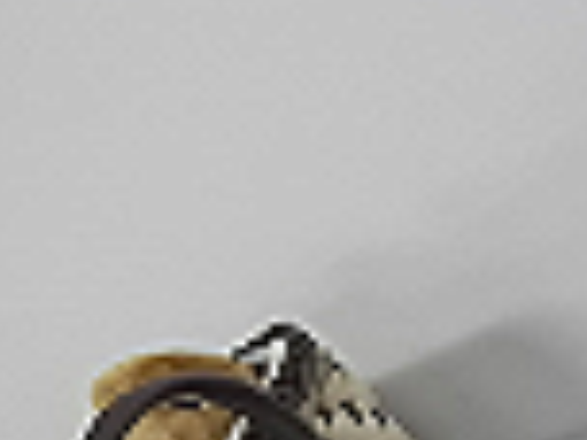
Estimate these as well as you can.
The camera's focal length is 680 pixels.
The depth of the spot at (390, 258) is 39.1 centimetres.
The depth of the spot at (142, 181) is 42.5 centimetres.
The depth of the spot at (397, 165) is 36.6 centimetres.
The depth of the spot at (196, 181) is 41.2 centimetres.
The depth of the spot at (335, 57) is 35.2 centimetres.
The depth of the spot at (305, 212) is 39.5 centimetres.
